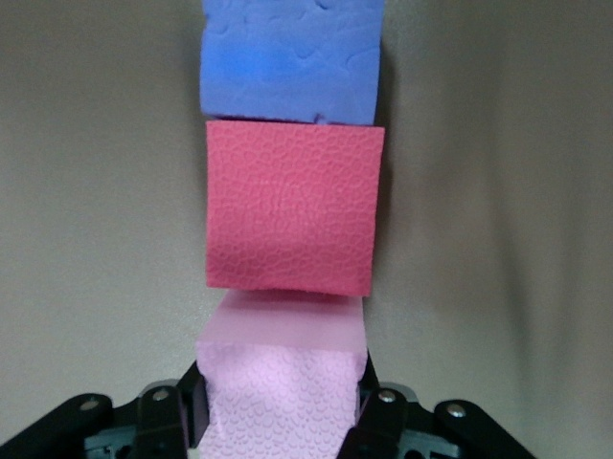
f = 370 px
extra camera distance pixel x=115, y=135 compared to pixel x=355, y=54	2.1 inches.
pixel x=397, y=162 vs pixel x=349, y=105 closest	Pixel x=349, y=105.
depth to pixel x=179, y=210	7.2 inches.
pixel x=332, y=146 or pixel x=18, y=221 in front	Pixel x=332, y=146.
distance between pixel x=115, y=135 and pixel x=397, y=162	5.4 inches.
